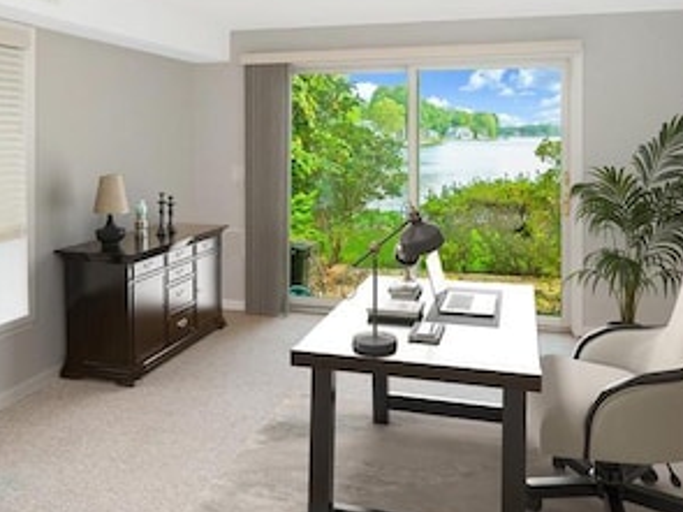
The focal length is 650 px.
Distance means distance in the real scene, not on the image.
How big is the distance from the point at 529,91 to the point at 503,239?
3.77 feet

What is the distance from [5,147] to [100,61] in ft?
3.10

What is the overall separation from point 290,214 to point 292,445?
2499 mm

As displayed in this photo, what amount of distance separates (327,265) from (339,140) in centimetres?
105

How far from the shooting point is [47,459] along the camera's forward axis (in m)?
3.13

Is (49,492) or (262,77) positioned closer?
(49,492)

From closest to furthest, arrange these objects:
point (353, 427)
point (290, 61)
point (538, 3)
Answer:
point (353, 427) < point (538, 3) < point (290, 61)

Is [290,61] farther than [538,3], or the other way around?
[290,61]

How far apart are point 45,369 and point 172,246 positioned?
1.01 meters

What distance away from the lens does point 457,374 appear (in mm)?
2220

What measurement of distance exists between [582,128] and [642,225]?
101 centimetres

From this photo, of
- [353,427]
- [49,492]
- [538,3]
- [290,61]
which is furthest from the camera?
[290,61]

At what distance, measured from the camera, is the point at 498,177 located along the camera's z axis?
16.4 ft

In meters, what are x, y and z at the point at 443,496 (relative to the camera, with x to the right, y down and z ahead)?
(0.42, 0.96, 2.84)

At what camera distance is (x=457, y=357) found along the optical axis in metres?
2.32

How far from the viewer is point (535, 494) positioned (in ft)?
8.86

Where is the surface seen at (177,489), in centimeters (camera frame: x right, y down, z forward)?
(-68, 94, 290)

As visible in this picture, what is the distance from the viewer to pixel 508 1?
4.02 m

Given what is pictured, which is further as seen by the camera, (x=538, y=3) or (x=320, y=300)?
(x=320, y=300)

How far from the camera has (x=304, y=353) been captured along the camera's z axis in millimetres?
2398

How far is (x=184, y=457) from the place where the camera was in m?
3.17

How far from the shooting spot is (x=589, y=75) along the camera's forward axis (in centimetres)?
452

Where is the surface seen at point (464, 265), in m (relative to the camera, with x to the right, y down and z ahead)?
(0.97, 0.04, 5.20)
